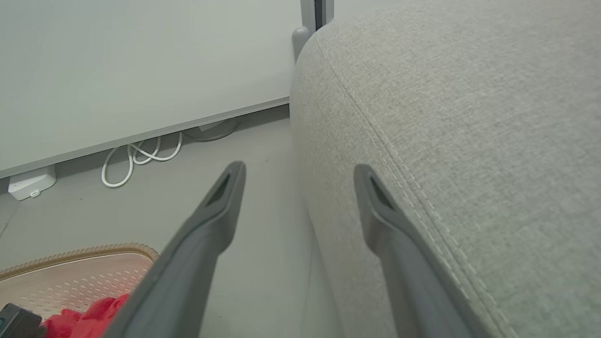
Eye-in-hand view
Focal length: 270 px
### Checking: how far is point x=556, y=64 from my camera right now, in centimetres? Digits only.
16.6

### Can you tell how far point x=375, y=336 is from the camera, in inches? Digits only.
7.0

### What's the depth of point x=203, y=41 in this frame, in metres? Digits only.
0.528

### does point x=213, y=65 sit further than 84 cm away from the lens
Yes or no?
No.

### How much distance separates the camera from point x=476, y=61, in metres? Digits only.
0.185

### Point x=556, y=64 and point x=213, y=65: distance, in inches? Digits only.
21.9

